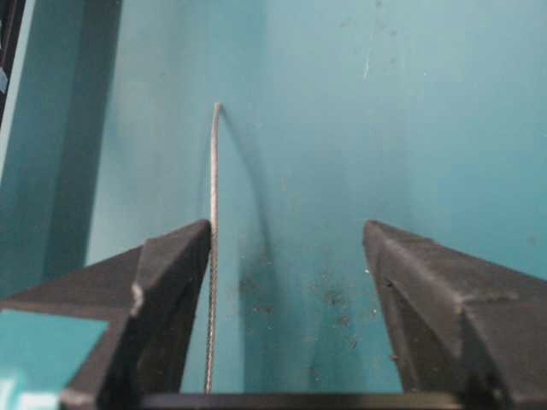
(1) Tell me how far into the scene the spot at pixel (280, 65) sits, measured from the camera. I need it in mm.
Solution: 211 millimetres
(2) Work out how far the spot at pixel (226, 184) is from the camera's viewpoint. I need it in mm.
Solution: 198 millimetres
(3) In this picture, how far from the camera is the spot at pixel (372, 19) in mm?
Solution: 217 millimetres
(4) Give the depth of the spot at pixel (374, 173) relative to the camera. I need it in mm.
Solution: 200 millimetres
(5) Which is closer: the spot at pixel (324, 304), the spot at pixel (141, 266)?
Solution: The spot at pixel (141, 266)
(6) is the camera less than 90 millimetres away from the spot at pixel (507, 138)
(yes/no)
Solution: No
